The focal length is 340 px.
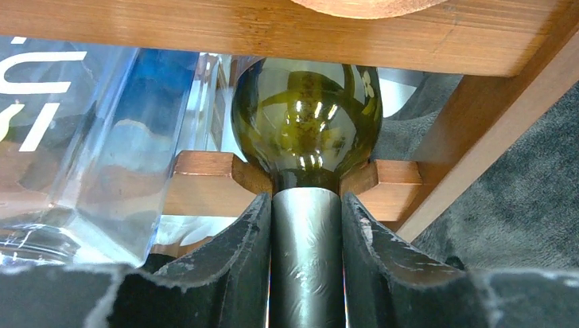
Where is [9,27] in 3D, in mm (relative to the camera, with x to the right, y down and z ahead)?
(-72, -35, 93)

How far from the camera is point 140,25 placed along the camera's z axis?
9.1 centimetres

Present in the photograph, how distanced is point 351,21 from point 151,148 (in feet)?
0.323

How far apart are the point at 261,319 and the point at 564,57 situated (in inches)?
4.26

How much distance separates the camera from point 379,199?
0.177 m

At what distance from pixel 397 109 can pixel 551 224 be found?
0.216 meters

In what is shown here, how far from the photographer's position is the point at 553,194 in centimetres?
19.1

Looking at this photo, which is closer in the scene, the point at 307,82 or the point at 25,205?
the point at 25,205

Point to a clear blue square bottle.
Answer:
(65, 142)

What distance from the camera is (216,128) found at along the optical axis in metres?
0.284

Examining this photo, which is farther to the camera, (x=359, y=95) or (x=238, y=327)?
(x=359, y=95)

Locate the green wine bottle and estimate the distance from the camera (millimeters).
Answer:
[307, 122], 125 millimeters

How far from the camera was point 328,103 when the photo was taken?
0.126 m

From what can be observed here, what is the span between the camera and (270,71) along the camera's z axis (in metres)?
0.132

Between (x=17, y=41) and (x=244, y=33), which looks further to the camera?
(x=17, y=41)

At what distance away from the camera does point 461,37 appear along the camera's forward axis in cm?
8.8

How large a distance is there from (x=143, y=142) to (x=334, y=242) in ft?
0.276

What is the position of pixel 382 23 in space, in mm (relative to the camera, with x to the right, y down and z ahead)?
(24, -36, 87)

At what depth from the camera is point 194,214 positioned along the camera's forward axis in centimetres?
18.6
